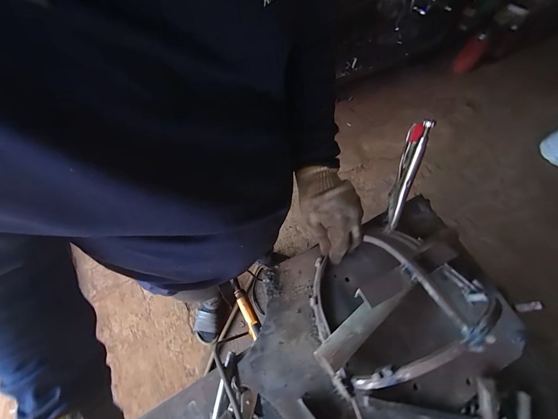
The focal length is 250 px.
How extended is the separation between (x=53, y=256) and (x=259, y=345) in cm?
27.1

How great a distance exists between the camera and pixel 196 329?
3.526ft

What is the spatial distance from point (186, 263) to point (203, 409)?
457 mm

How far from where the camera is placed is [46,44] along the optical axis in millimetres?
126

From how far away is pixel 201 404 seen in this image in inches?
22.27

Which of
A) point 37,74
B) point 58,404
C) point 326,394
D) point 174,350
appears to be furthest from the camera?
point 174,350

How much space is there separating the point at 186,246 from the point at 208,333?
36.61 inches

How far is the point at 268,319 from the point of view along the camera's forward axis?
0.363 meters

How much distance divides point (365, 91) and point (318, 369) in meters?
2.035

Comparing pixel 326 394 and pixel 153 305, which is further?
pixel 153 305

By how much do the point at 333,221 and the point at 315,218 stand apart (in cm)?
2.7

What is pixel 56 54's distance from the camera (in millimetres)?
128

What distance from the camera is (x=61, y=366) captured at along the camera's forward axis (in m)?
0.268

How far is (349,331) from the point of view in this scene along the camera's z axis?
12.28 inches

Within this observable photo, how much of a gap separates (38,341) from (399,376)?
1.250 ft

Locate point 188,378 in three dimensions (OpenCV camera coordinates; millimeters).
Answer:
(-361, 675, 1006)

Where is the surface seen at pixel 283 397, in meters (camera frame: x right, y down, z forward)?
(0.005, 0.242, 0.326)

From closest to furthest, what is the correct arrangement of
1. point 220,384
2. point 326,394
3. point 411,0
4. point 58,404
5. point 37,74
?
point 37,74, point 58,404, point 326,394, point 220,384, point 411,0

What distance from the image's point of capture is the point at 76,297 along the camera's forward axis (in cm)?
30.7

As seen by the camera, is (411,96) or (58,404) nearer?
(58,404)

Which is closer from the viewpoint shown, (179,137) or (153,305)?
(179,137)

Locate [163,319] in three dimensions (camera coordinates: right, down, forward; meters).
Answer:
(-0.500, 0.476, 1.091)

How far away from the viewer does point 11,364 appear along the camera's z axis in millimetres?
249
